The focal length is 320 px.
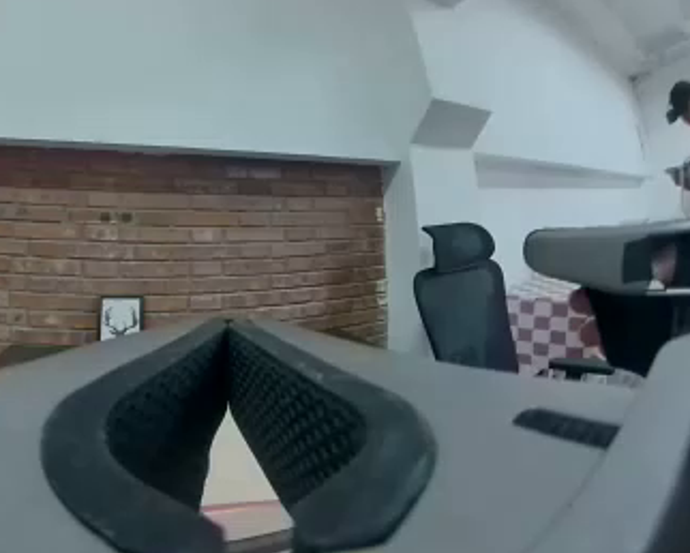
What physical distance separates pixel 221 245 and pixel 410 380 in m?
1.077

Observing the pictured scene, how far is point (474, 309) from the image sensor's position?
1226 millimetres

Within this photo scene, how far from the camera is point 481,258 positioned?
1.282 m

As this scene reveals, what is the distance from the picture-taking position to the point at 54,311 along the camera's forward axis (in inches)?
30.65

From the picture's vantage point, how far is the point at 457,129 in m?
1.329

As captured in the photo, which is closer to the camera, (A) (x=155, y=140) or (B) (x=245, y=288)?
(A) (x=155, y=140)

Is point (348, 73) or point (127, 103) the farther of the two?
point (348, 73)

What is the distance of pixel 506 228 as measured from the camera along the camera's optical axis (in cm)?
198.4

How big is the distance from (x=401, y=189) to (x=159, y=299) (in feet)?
3.334

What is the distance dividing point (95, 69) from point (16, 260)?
0.688 m

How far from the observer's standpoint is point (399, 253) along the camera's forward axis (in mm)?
1412

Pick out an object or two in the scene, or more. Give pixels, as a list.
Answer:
- folder (245, 479)

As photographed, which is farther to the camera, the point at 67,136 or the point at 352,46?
the point at 352,46

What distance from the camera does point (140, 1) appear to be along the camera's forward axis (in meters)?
0.652

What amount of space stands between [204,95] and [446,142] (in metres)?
1.025

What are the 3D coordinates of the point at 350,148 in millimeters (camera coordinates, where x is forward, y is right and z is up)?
(1173, 39, 463)

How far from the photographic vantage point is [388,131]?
50.26 inches

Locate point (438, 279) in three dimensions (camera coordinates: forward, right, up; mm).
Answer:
(1137, 302, -16)
